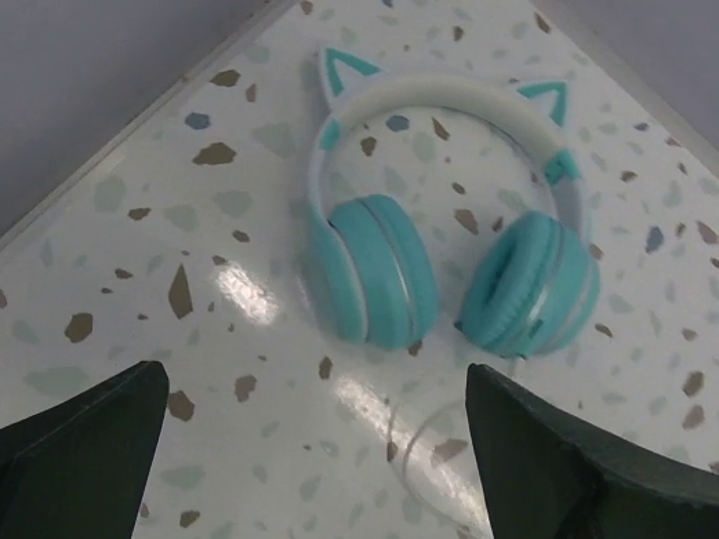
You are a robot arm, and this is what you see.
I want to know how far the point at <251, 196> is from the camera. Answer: 344 millimeters
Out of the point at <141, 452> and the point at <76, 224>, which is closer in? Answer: The point at <141, 452>
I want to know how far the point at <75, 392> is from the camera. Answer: 306 millimeters
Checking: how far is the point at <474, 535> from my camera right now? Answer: 330 millimeters
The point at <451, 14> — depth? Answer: 391 millimeters
